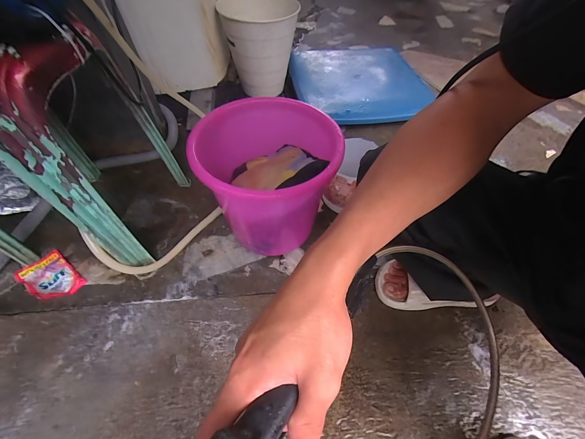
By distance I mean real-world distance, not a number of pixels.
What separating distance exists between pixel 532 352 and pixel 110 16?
126.3 centimetres

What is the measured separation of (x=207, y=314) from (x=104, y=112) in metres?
0.61

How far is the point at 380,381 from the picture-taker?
1.706ft

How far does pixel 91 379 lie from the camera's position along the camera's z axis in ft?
1.68

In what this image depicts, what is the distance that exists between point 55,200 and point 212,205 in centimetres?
34.6

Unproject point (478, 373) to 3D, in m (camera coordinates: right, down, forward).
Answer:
(0.385, 0.319, 0.533)

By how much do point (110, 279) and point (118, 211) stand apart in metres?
0.20

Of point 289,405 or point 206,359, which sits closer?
point 289,405

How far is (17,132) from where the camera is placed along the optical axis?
0.35 m

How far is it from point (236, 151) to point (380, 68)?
840 mm

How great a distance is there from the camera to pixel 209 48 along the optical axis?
904mm

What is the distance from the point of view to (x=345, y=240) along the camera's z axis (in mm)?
189

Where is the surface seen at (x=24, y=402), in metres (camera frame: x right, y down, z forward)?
(-0.515, 0.351, 0.496)

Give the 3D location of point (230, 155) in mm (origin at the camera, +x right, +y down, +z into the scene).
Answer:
(-146, -149, 605)

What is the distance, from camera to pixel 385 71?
1.10 meters

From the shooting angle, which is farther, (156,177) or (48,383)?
(156,177)

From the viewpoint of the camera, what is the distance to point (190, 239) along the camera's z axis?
2.221 ft

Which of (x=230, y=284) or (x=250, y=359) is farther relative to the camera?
(x=230, y=284)

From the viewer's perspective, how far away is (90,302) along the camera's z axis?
583 mm

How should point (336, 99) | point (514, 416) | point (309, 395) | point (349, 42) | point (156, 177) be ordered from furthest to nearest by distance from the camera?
point (349, 42) > point (336, 99) > point (156, 177) > point (514, 416) > point (309, 395)

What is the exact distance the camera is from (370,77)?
3.441ft

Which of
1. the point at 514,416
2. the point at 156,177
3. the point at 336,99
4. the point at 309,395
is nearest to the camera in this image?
the point at 309,395

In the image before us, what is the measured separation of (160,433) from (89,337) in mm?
247
